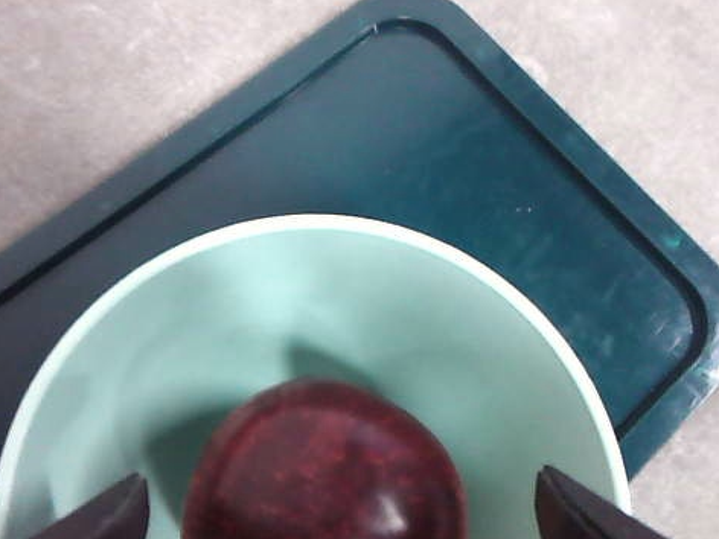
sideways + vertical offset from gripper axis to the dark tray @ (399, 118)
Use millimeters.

right by 16 and up by 55

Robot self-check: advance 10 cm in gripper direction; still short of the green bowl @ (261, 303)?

No

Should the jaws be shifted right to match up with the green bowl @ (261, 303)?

No

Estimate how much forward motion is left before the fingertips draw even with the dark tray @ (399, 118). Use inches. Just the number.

4.9

